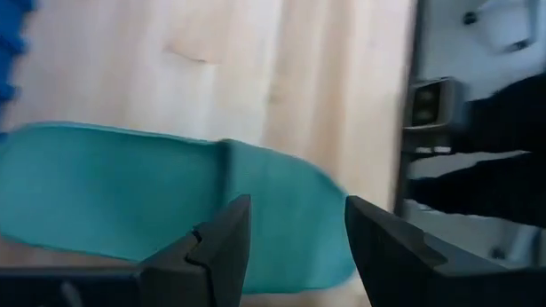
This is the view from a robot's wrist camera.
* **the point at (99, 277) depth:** 3.4cm
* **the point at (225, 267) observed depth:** 6.9cm
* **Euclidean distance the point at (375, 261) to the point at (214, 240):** 4.6cm
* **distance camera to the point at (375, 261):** 8.1cm
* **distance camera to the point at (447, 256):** 6.1cm
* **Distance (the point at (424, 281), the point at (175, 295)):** 5.0cm
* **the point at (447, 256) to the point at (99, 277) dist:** 6.5cm
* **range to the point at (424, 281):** 6.0cm
